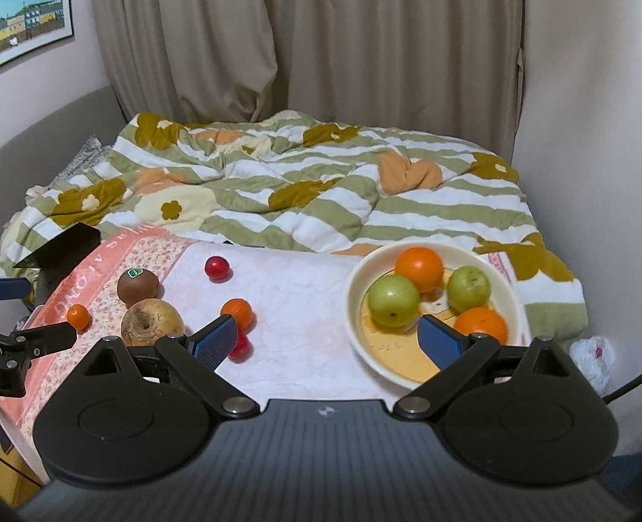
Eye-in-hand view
What's the camera depth reading for point 170,21? Tell me briefly.
From where the picture was taken, point 170,21 is about 98.8 cm away.
Find the real distance, not the image one, between point 170,21 and the bowl located at 401,361. Tell me briefly.
A string stretched from point 170,21 to the bowl located at 401,361 would measure 161.9 cm.
Let me know whether the bowl located at 401,361 is farther from the camera than 40 cm. (yes/no)
No
depth of point 403,495
Tell me briefly.
Point 403,495 sits 3.2 cm from the camera.
